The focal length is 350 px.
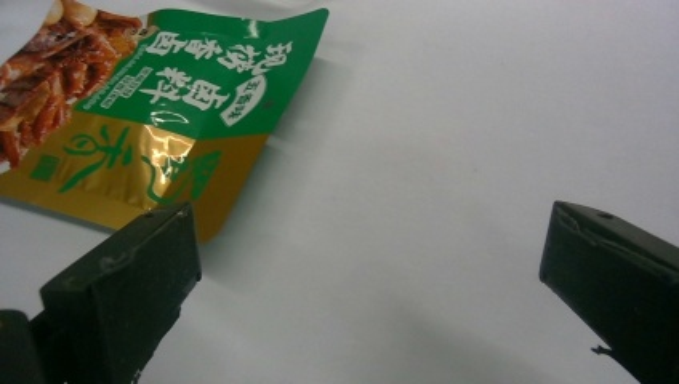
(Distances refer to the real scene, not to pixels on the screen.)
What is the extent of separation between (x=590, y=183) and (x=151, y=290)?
19.8 cm

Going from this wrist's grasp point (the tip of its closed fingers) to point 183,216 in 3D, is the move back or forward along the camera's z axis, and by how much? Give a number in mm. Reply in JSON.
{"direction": "back", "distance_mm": 33}

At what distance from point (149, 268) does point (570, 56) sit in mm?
271

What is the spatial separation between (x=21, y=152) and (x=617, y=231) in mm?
266

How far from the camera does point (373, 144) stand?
0.648 feet

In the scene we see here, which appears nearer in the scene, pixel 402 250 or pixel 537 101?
pixel 402 250

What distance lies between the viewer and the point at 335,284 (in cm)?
15.5

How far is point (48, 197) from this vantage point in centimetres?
17.8

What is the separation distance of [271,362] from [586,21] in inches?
11.92

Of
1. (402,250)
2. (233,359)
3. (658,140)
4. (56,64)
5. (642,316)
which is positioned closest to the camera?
(642,316)

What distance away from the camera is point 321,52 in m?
0.25

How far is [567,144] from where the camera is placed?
0.19 m

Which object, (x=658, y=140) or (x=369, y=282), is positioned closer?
(x=369, y=282)

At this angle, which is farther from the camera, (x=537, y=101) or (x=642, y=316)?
(x=537, y=101)

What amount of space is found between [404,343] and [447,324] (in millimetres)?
20

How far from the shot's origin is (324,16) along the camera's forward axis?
0.723ft

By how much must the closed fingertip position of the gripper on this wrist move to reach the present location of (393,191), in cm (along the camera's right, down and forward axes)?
(1.9, -0.7, 6.8)

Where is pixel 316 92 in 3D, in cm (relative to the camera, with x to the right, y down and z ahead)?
(-1.4, -6.4, 22.4)

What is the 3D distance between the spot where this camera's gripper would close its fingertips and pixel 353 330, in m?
0.06

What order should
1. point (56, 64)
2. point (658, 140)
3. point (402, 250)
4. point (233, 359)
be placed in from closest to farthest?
point (233, 359), point (402, 250), point (658, 140), point (56, 64)

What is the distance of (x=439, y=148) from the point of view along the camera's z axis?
193 mm

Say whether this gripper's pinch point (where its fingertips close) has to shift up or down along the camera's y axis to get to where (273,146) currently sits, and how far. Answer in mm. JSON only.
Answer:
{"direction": "up", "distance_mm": 33}

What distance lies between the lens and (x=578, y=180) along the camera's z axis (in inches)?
6.99

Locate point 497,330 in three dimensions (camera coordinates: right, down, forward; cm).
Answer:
(6.5, 5.7, 14.1)

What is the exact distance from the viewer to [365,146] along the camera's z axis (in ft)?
0.65

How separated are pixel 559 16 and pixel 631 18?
0.05 m

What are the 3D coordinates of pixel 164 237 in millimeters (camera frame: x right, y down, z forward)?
(-36, 10, 72)
